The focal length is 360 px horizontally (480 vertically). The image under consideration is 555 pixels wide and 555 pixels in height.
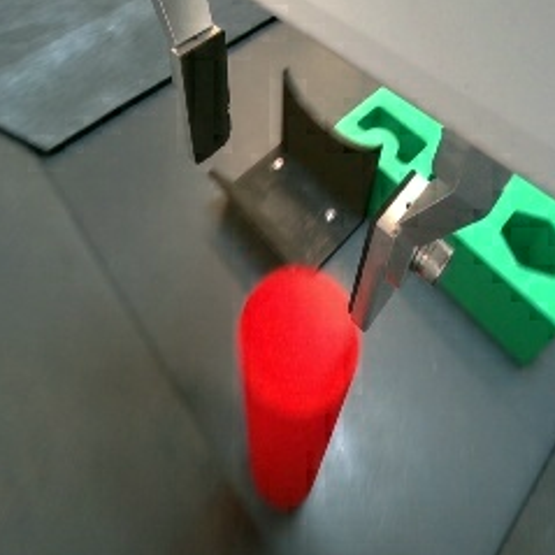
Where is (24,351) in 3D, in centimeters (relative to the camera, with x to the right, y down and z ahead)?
(-16.2, 3.6, 22.4)

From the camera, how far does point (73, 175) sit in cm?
39.8

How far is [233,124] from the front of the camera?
1.453 feet

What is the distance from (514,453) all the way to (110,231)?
1.270 ft

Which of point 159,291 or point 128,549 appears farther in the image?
point 159,291

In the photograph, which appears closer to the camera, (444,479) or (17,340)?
(17,340)

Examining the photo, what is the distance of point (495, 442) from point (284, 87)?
0.30 m

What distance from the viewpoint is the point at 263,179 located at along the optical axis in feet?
1.28

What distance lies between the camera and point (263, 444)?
0.18m

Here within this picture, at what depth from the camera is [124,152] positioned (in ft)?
1.37

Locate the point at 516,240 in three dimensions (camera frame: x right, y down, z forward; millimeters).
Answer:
(220, -26, 341)

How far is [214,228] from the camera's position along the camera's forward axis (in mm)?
370

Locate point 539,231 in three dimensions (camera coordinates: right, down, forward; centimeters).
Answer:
(23.0, -3.1, 32.5)

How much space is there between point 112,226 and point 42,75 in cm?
17.0

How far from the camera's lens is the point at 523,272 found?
29.2 cm

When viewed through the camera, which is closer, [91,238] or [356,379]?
[356,379]

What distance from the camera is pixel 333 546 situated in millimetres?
248

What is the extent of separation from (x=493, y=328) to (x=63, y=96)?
48.7 cm

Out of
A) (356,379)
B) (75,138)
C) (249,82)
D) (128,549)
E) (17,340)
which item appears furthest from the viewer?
(249,82)

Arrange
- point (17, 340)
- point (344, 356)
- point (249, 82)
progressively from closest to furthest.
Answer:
point (344, 356) → point (17, 340) → point (249, 82)

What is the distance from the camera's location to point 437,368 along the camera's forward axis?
309 millimetres

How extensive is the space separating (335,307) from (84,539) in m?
0.15

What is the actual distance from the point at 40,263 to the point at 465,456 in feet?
1.16
